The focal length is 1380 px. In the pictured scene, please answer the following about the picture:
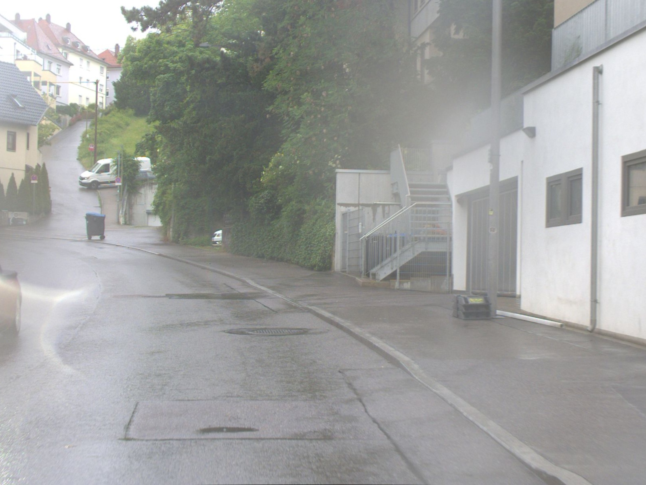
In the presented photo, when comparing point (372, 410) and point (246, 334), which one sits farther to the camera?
point (246, 334)

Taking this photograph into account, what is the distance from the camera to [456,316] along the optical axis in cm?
2120

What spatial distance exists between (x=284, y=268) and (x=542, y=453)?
31651 mm

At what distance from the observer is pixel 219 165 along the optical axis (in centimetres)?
4967

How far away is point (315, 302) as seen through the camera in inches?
1021

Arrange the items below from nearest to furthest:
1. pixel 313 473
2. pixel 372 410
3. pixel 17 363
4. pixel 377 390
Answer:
pixel 313 473 → pixel 372 410 → pixel 377 390 → pixel 17 363

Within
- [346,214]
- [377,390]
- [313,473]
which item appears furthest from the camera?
[346,214]

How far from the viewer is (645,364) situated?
13.7 m

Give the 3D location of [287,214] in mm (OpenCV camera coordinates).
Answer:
(-1206, -939, 47308)

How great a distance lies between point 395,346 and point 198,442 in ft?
22.1

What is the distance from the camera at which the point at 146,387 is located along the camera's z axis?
42.5 feet

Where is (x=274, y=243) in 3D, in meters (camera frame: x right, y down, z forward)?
(-1.69, 0.03, 48.54)

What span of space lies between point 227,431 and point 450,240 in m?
25.6

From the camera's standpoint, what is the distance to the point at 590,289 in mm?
18377

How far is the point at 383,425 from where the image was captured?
35.2 ft

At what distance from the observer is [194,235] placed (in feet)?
220

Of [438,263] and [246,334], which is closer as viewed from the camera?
[246,334]

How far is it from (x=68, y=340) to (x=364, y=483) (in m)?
10.4

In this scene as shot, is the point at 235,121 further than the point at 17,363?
Yes

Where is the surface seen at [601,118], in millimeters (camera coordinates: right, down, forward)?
(3619, -1598, 18038)

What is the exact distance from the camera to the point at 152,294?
28671mm

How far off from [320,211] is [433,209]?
615cm

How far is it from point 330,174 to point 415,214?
9028 millimetres
